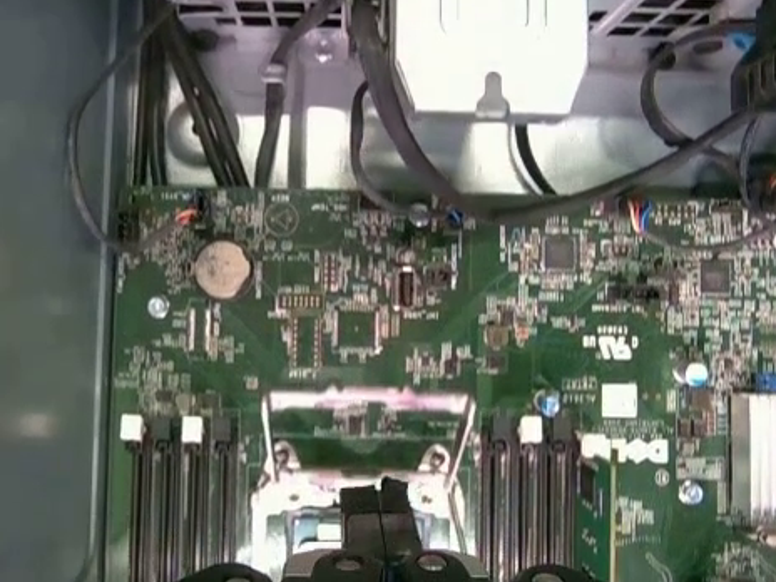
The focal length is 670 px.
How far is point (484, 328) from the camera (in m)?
0.242
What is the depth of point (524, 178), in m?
0.258
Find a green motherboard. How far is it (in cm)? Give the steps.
Location: (547, 375)
Endpoints: (113, 395), (756, 416)
Apparent span = √((756 − 113)² + (416 − 395)²) = 643 px
Actual span ≈ 22.9 cm
Distance from the camera = focal length × actual span ÷ apparent span = 670 × 22.9 ÷ 643 = 23.9 cm
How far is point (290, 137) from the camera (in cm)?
26.1
